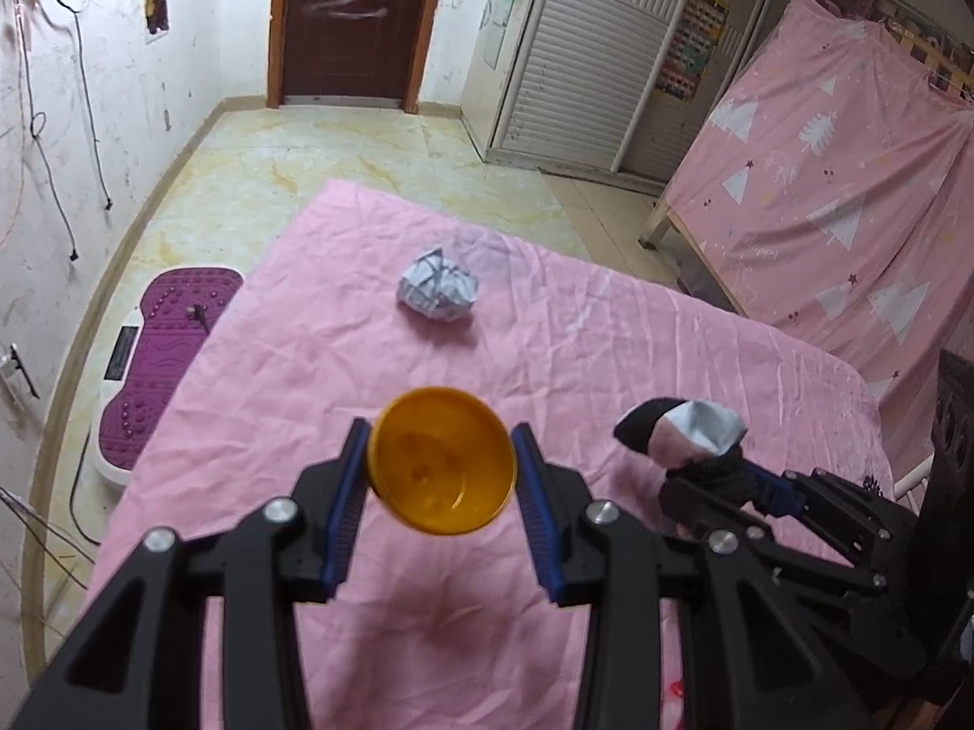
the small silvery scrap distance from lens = 0.201 m
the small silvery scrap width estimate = 0.037 m
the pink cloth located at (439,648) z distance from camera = 0.118 m
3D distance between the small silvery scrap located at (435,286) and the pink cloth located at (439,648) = 0.159 m
